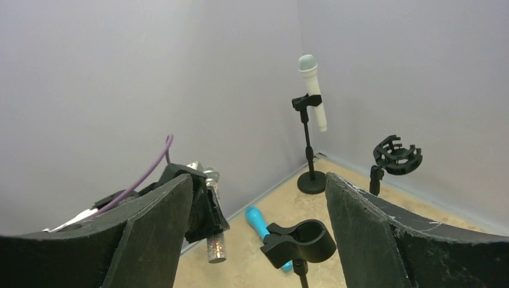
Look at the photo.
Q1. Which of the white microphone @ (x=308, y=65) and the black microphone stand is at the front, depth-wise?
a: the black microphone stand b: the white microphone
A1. b

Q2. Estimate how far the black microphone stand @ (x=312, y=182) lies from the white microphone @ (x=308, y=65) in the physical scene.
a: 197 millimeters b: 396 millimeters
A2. b

